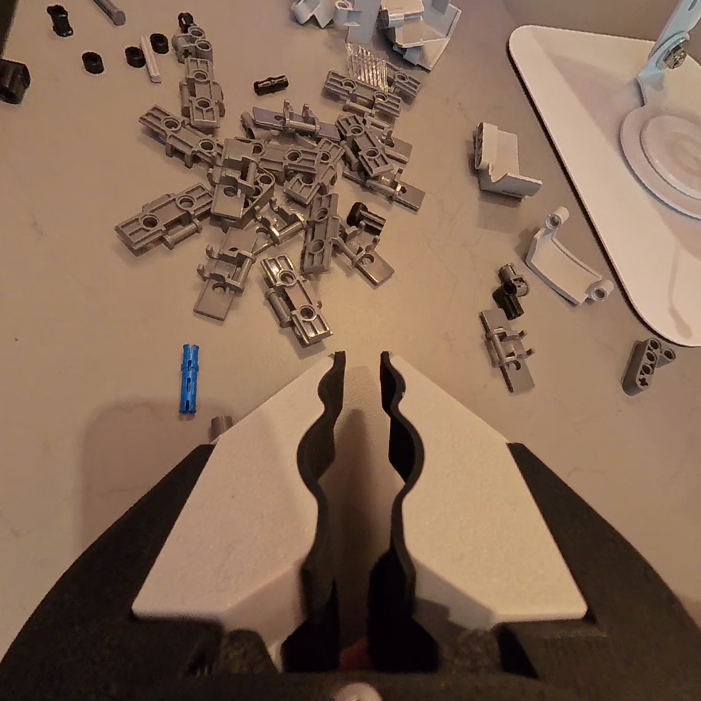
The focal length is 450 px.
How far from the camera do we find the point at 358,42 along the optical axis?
0.261 meters

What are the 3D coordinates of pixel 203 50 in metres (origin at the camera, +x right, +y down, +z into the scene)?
(-0.065, -0.129, 0.219)

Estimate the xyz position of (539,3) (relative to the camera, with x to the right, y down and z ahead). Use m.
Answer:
(0.128, -0.229, 0.332)

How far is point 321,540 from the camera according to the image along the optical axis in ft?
0.232

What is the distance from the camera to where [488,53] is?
290mm

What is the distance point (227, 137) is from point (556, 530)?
20.3cm

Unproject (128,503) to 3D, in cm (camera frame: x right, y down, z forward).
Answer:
(-6.8, 4.8, 13.4)

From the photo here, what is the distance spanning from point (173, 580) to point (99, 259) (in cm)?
13.9

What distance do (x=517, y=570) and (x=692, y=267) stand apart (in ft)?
0.822

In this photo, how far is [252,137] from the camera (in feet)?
0.697

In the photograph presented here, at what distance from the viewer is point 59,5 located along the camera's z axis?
20.9 cm

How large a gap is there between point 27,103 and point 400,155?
15.4 cm

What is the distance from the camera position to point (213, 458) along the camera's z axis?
3.50 inches

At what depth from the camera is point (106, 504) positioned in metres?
0.132

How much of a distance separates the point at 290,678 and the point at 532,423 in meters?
0.156

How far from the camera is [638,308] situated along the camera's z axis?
0.220m

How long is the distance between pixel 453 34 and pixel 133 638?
1.090 ft

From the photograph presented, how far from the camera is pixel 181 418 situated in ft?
0.490
